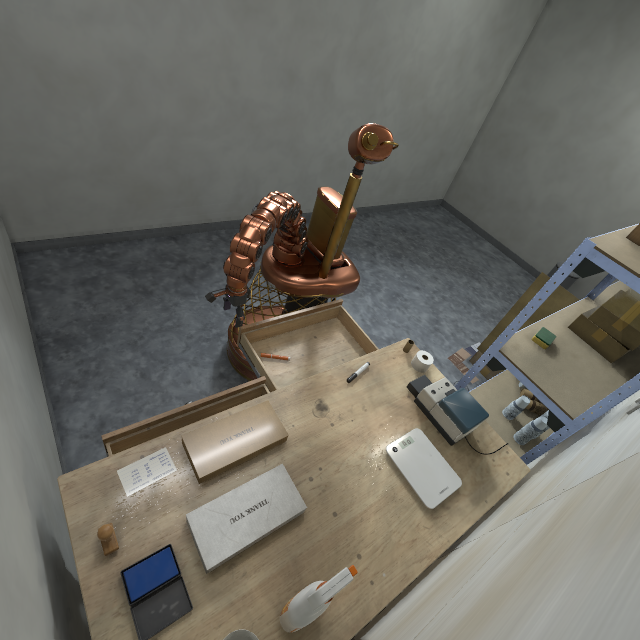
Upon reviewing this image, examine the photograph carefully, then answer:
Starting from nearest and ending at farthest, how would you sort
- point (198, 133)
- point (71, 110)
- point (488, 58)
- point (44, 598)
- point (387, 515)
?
point (44, 598)
point (387, 515)
point (71, 110)
point (198, 133)
point (488, 58)

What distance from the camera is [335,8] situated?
253.3 cm

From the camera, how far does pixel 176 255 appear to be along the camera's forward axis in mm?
2900

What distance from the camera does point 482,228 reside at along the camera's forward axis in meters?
4.582

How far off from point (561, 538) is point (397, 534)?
617mm

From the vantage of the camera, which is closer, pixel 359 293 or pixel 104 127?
pixel 104 127

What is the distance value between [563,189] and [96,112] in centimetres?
411.9

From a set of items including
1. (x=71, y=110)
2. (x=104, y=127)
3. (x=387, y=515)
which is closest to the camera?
(x=387, y=515)

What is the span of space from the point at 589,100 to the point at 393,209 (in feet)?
6.680

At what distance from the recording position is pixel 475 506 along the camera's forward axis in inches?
45.63

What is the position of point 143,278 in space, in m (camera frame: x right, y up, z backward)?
(-1.251, 0.294, -2.639)

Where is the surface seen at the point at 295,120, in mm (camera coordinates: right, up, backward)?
(-194, 1582, -2954)

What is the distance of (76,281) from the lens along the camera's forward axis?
2.464 meters

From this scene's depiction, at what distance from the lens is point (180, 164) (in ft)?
8.846

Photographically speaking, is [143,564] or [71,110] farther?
[71,110]

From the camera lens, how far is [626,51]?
3.172 meters

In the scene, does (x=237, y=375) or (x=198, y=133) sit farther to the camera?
(x=198, y=133)

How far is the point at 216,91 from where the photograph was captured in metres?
2.487

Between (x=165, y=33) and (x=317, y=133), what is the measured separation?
1.340 metres

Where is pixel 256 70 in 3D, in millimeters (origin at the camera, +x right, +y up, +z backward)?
(-432, 1696, -2533)

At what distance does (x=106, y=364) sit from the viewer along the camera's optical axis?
2.105 meters

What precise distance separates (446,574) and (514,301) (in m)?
3.434

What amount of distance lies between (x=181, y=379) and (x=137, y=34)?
6.360 feet
